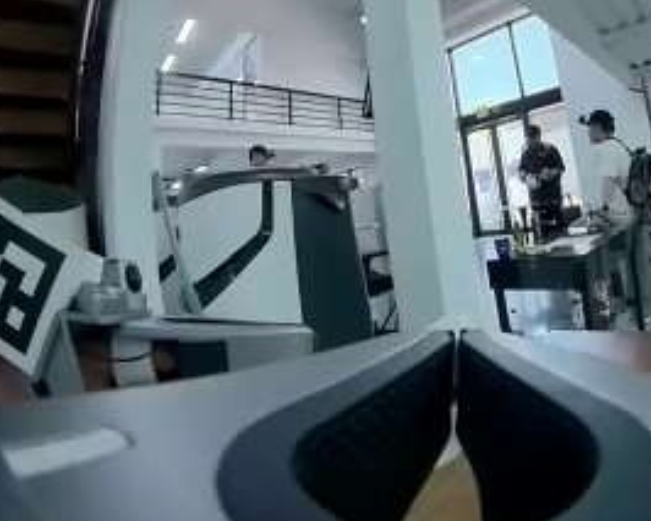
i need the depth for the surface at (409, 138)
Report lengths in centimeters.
Looks like 117.3 cm.

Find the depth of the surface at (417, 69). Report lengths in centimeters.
Somewhere near 111.5 cm.

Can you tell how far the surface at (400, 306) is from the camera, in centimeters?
The surface at (400, 306) sits about 137.0 cm away.

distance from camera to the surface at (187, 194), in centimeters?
I'd say 136.8 cm.

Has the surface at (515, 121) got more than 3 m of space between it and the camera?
Yes.

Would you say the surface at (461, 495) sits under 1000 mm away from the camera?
Yes.

